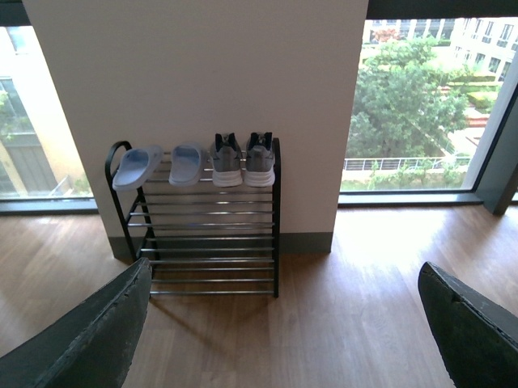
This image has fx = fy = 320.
### In image terms, which way, left or right, should the gripper shift to go from the sneaker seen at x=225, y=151 over to the white slipper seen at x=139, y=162?
Left.

### Suppose you stand behind the camera facing the same way. Which shoulder, left or right, is the white slipper closer to?
Left.

